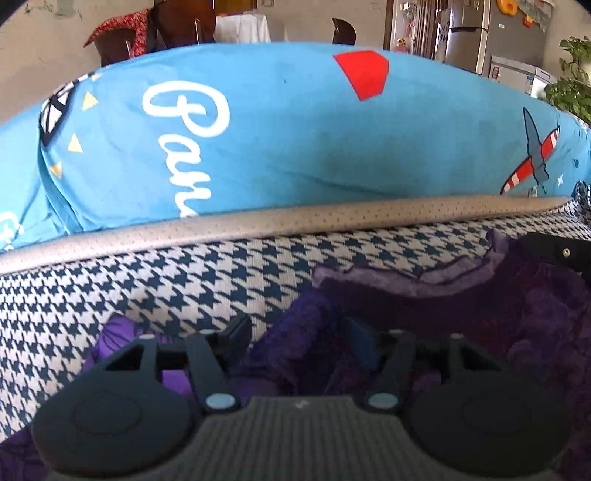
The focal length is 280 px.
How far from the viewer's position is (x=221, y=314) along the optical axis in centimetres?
18.7

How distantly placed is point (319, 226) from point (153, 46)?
131.6 centimetres

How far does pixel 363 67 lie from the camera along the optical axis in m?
0.219

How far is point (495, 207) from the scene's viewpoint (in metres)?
0.286

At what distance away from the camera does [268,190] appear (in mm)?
258

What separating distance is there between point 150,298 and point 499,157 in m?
0.428

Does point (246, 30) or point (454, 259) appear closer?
point (454, 259)

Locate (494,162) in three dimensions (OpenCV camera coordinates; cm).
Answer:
(25.4, -12.2, 28.4)

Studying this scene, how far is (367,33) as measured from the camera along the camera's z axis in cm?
267.4

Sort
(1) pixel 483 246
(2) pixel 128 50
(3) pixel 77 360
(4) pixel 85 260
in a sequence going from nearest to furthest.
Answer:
(3) pixel 77 360, (4) pixel 85 260, (1) pixel 483 246, (2) pixel 128 50

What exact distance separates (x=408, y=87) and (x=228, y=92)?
0.179 metres

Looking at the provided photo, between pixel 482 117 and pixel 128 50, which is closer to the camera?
pixel 482 117

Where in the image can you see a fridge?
[469, 33]

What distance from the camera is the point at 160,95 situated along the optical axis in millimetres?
194

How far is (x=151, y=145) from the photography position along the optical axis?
213 millimetres

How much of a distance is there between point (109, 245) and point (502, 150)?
48.1cm

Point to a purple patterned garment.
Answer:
[461, 307]

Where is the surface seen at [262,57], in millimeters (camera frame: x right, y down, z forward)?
(-36, -180, 202)

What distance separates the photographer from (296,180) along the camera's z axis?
0.258 m
